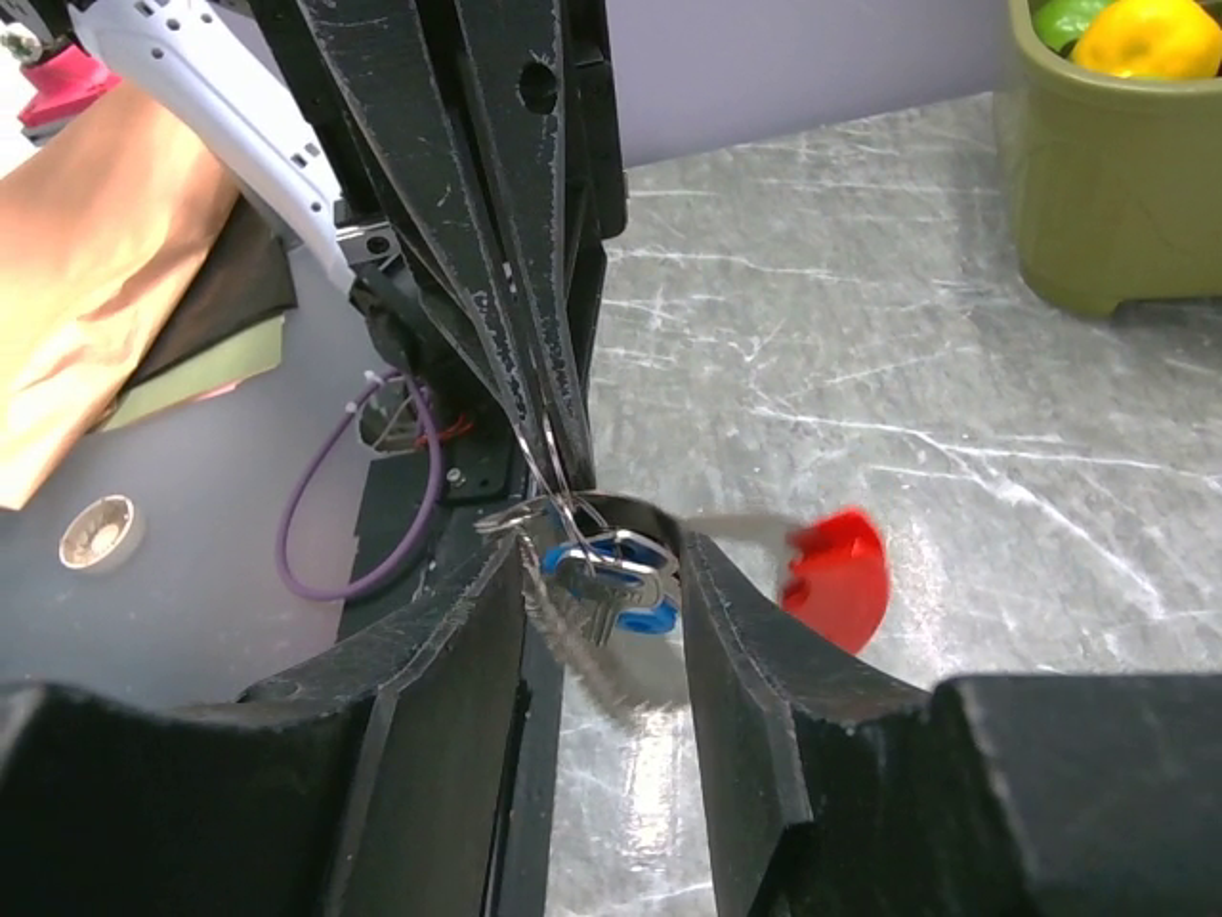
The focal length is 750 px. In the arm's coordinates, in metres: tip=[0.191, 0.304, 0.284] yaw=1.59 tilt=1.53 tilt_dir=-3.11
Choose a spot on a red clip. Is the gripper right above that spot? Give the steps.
Red clip: at (837, 591)
Where the gripper would land: (632, 608)
Error right in the image ≈ 0.046 m
Error up in the image ≈ 0.011 m
Image right, in the arm's axes = (cos(yaw), sin(yaw)) = (cos(1.59), sin(1.59)) = (-0.019, 1.000)
Image up, in the arm's axes = (-sin(yaw), cos(yaw)) = (-1.000, -0.019)
Move = error right × image right + error up × image up = 0.046 × (-0.019, 1.000) + 0.011 × (-1.000, -0.019) = (-0.012, 0.046) m
Goal = tip + move = (0.191, 0.304) + (-0.012, 0.046) = (0.179, 0.350) m
Distance to move = √((-0.012)² + 0.046²) = 0.048 m
Lined up (within 0.02 m)? 0.048 ≥ 0.02, so no
